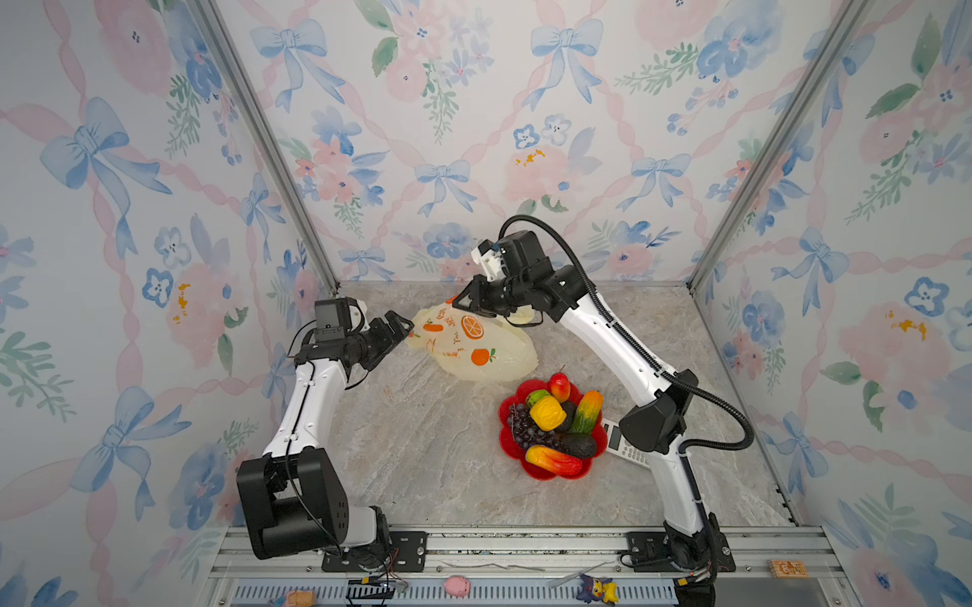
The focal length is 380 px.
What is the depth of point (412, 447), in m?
0.897
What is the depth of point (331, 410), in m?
0.530
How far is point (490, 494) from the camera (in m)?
0.831
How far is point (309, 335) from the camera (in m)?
0.657
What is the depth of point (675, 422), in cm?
58.7
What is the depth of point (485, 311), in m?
0.710
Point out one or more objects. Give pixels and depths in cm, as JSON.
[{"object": "red flower-shaped bowl", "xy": [508, 444], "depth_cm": 86.6}, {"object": "red yellow mango", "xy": [548, 458], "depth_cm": 81.0}, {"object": "yellow lemon", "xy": [548, 414], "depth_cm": 83.3}, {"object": "red apple", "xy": [560, 385], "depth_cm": 92.3}, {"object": "dark avocado", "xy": [581, 444], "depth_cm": 82.9}, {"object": "purple grape bunch", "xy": [524, 429], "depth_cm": 88.3}]
